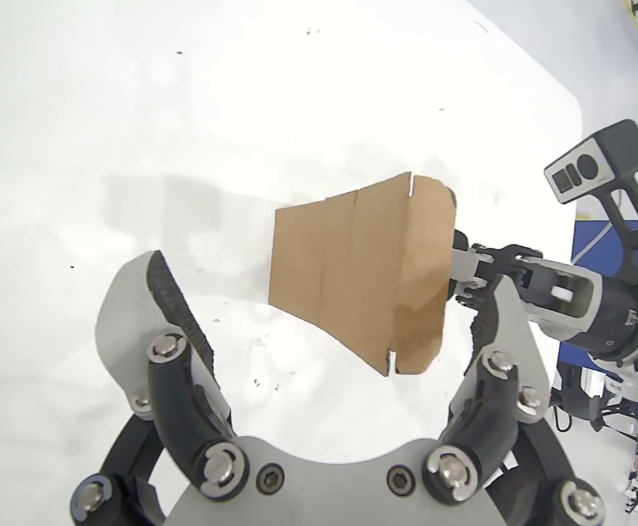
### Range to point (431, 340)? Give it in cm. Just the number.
12.7

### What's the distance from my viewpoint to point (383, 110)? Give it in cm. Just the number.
30.4

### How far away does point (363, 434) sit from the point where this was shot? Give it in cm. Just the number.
32.9

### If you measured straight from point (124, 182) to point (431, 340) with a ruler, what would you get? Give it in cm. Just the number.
20.3

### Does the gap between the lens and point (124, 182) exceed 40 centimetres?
Nope

